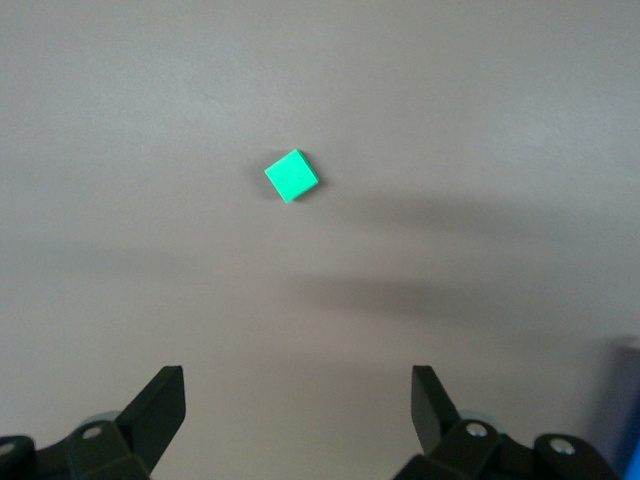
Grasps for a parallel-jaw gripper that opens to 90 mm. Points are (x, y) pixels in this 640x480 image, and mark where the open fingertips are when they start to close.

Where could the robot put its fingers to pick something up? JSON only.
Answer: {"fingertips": [[269, 192], [319, 158]]}

